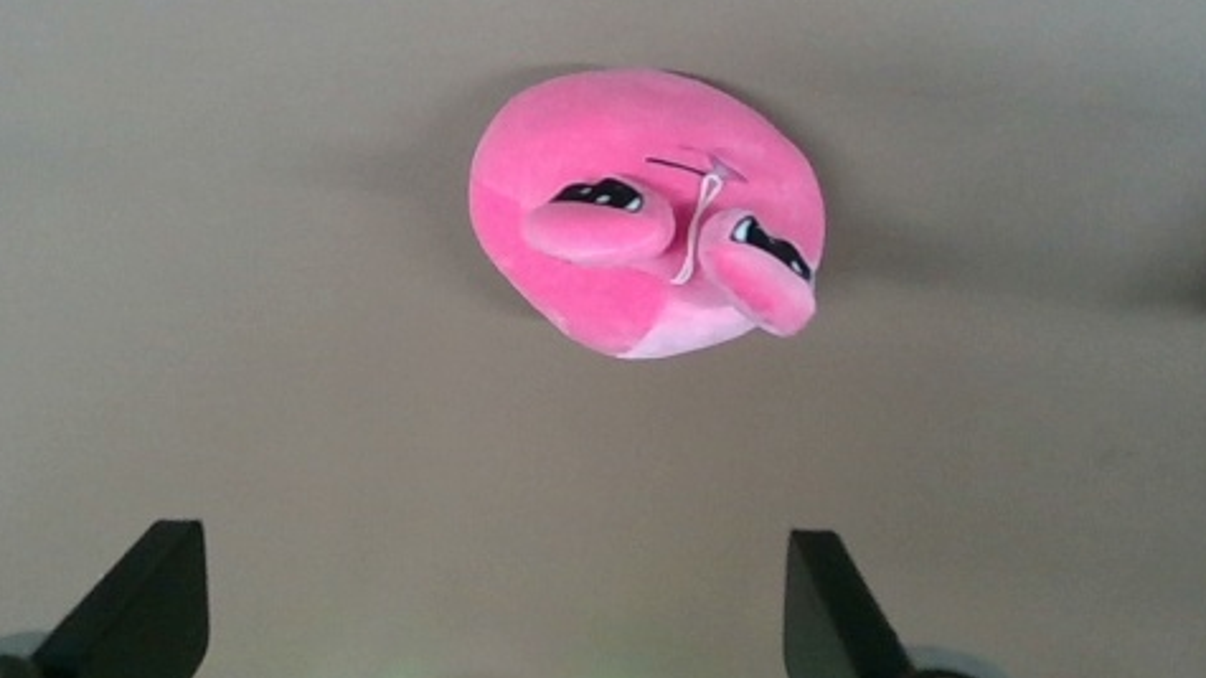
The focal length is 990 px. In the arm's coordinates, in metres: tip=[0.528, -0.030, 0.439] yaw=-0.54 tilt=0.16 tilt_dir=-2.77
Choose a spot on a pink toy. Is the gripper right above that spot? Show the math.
Pink toy: pixel (656, 219)
Spot straight below the gripper: (591, 247)
Offset right in the picture ≈ 0.026 m
Offset up in the picture ≈ 0.009 m
Picture right, in the arm's axes = (cos(yaw), sin(yaw)) = (cos(-0.54), sin(-0.54)) = (0.858, -0.514)
Picture up, in the arm's axes = (-sin(yaw), cos(yaw)) = (0.514, 0.858)
Move = offset right × picture right + offset up × picture up = 0.026 × (0.858, -0.514) + 0.009 × (0.514, 0.858) = (0.027, -0.006) m
New position = tip + move = (0.528, -0.030) + (0.027, -0.006) = (0.555, -0.036) m
Distance to move = √(0.027² + (-0.006)²) = 0.028 m
Lined up (within 0.02 m)? 0.028 ≥ 0.02, so no
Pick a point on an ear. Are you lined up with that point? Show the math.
Ear: pixel (740, 257)
Spot straight below the gripper: (591, 247)
Offset right in the picture ≈ 0.061 m
Offset up in the picture ≈ -0.008 m
Picture right, in the arm's axes = (cos(yaw), sin(yaw)) = (cos(-0.54), sin(-0.54)) = (0.858, -0.514)
Picture up, in the arm's axes = (-sin(yaw), cos(yaw)) = (0.514, 0.858)
Move = offset right × picture right + offset up × picture up = 0.061 × (0.858, -0.514) + (-0.008) × (0.514, 0.858) = (0.048, -0.038) m
New position = tip + move = (0.528, -0.030) + (0.048, -0.038) = (0.576, -0.068) m
Distance to move = √(0.048² + (-0.038)²) = 0.061 m
Lined up (within 0.02 m)? 0.061 ≥ 0.02, so no
